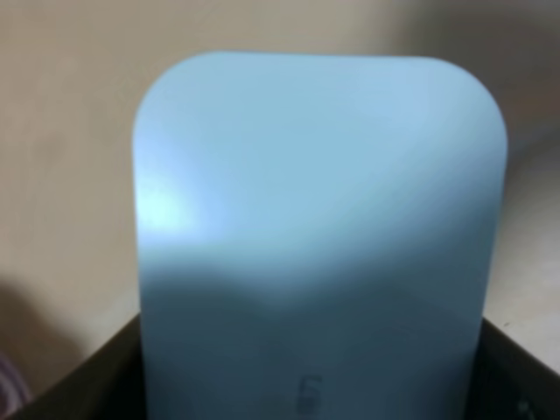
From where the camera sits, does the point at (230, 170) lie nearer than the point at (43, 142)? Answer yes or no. yes
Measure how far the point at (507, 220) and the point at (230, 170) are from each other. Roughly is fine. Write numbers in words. fifteen centimetres
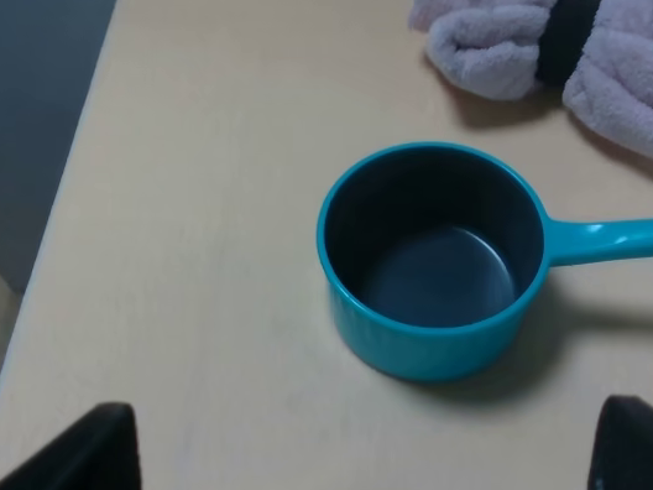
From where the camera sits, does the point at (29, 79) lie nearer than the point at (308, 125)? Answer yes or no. no
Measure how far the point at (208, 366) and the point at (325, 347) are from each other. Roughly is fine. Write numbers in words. six centimetres
